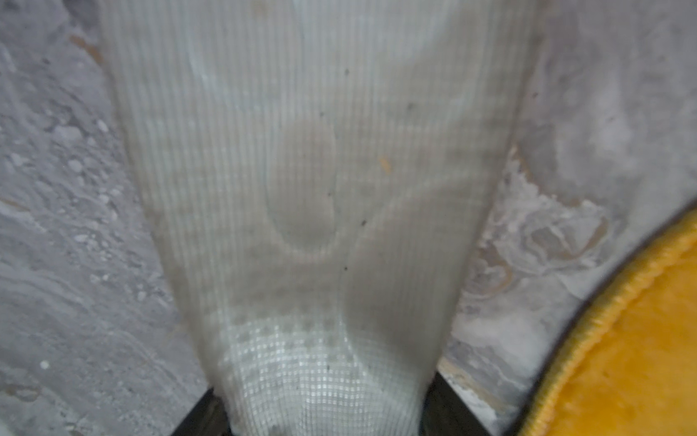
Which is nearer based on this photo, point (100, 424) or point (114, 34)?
point (114, 34)

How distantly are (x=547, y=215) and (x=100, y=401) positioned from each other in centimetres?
15.6

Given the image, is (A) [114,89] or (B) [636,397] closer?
(A) [114,89]

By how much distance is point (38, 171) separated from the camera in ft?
0.215

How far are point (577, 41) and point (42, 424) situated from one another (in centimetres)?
19.9

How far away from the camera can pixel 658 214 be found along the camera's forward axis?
81 mm

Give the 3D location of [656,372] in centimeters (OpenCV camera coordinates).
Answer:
(9.1, 4.3, 9.0)

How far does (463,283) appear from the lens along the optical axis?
0.277 feet

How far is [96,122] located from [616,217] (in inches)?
5.32

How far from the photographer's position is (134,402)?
0.096 metres

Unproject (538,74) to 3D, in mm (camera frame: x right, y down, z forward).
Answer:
(43, -30, 66)

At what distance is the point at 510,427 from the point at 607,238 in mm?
73

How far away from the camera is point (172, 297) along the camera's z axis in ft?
0.265

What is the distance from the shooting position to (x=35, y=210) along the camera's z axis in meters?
0.069

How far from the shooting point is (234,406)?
0.077 metres

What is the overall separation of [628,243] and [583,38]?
0.054 m

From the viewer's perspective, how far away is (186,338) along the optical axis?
0.284ft

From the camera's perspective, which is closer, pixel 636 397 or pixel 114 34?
pixel 114 34

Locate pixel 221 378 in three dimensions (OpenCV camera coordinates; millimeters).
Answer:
(-38, 45, 81)

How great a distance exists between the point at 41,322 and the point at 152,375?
3.7 centimetres

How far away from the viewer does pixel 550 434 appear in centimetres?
9.8
